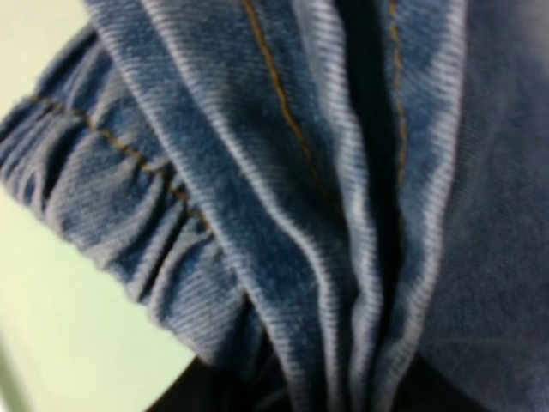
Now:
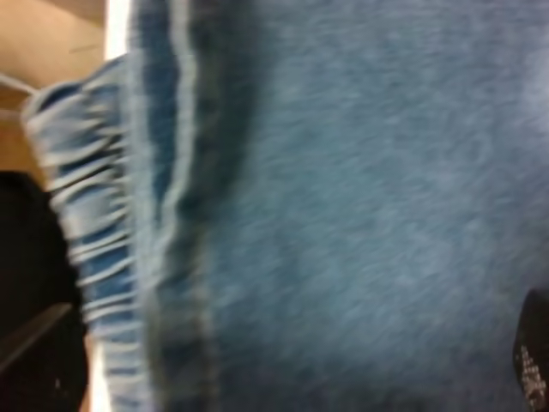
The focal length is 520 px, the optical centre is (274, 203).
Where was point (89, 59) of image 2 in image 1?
out of view
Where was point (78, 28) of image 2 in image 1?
out of view
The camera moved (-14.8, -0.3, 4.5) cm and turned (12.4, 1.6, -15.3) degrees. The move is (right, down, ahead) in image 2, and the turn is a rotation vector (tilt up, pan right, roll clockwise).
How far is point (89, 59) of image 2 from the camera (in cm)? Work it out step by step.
Match in image 1: out of view, so can't triangulate
Estimated depth ≈ 95.9 cm
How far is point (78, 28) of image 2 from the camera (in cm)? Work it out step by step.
Match in image 1: out of view, so can't triangulate
Estimated depth ≈ 95.7 cm
